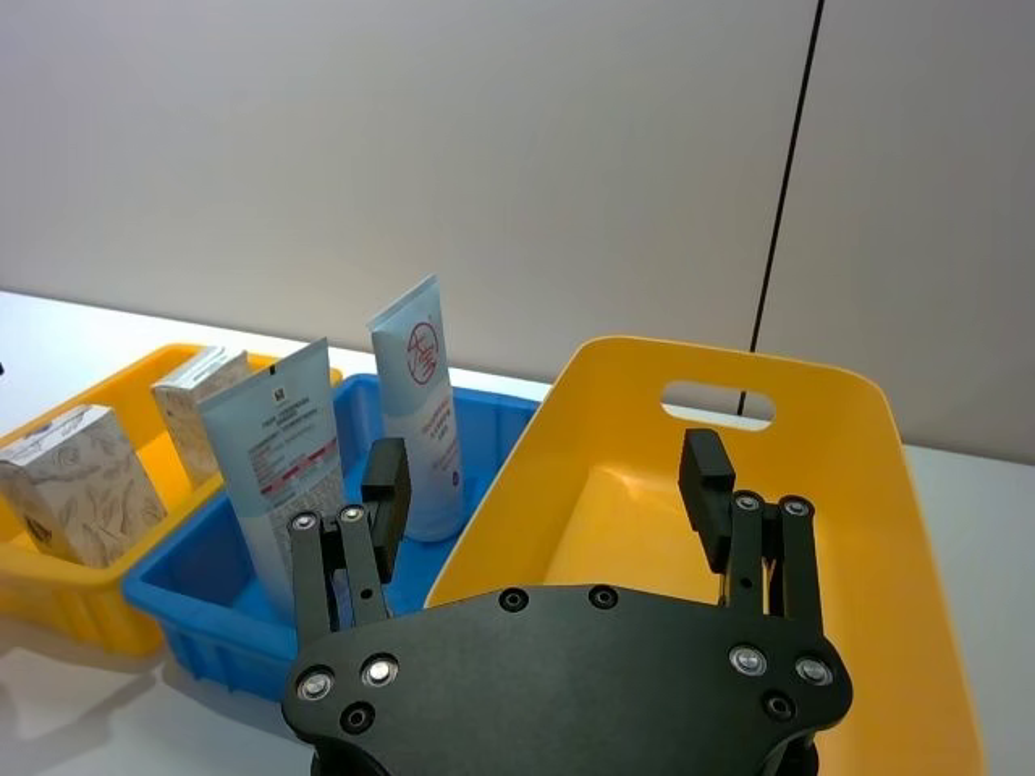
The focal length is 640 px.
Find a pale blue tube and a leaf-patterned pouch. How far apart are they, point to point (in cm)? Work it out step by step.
Pale blue tube: at (283, 469), depth ≈ 30.5 cm
Leaf-patterned pouch: at (81, 487), depth ≈ 35.9 cm
Difference across the image ≈ 13.7 cm
Depth difference = 35.9 - 30.5 = 5.4 cm
Straight-line distance = sqrt(difference across the image^2 + depth difference^2) = sqrt(13.7^2 + 5.4^2) = 14.7 cm
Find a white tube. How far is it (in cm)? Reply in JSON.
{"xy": [418, 406], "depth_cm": 38.0}
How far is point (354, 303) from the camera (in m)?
0.66
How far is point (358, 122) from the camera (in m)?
0.54
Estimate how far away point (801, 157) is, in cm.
44.6
